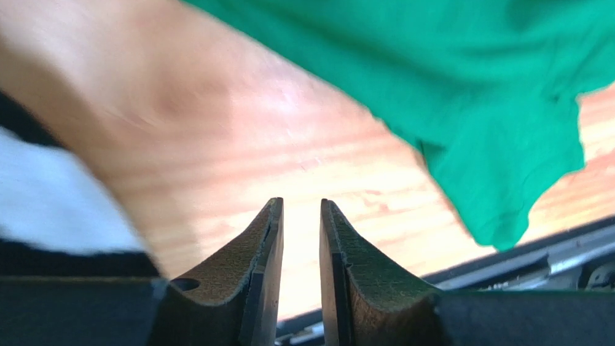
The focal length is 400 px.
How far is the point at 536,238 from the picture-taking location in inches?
13.53

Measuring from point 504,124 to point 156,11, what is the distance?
0.723 ft

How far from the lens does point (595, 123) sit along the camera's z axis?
30.2 cm

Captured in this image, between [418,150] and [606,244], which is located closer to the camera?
[418,150]

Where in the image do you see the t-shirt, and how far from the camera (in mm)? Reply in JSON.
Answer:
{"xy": [422, 26], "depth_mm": 210}

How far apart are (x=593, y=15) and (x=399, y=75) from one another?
5.44 inches

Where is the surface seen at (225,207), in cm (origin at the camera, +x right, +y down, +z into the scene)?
(-4.5, 1.9, 22.0)

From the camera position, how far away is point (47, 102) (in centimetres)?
16.5

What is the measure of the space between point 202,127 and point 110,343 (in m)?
0.17

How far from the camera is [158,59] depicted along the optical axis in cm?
17.3

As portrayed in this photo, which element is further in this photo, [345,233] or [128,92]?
[128,92]

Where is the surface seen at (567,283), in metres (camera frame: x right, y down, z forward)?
(0.258, 0.109, 0.399)

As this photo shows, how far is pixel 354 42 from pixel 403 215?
0.13 m

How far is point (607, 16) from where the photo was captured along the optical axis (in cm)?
25.1

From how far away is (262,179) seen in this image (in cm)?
22.1

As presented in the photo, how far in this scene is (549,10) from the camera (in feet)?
0.76

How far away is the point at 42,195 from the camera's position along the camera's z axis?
0.433 feet

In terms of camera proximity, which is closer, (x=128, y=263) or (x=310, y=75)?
(x=128, y=263)
